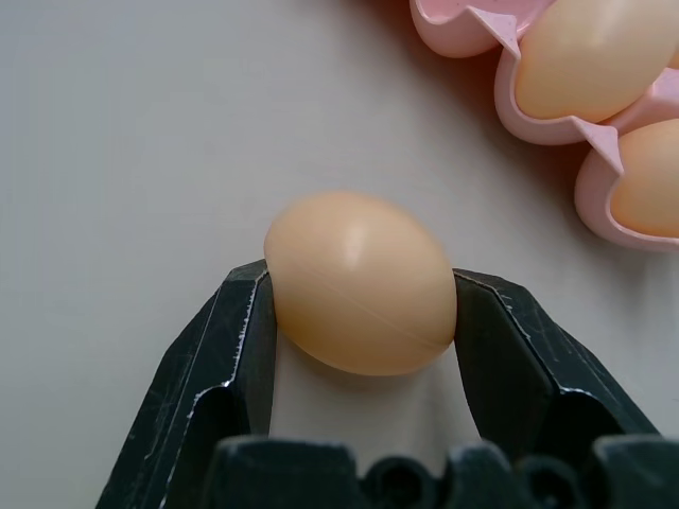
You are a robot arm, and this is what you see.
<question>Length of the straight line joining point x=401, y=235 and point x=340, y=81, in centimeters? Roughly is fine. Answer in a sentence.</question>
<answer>A string stretched from point x=401, y=235 to point x=340, y=81 would measure 8cm.</answer>
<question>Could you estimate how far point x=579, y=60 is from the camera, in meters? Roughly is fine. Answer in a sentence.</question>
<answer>The range from the camera to point x=579, y=60 is 0.11m.</answer>
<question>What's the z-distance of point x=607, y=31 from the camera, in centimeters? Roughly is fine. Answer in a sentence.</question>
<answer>From the lens, point x=607, y=31 is about 11cm away.</answer>
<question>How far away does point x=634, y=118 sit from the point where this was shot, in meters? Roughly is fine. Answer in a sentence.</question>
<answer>The z-distance from the camera to point x=634, y=118 is 0.13m.</answer>
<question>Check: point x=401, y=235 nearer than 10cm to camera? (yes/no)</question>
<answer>yes</answer>
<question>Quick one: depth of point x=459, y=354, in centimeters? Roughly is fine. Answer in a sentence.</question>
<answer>In this image, the depth of point x=459, y=354 is roughly 9cm.</answer>
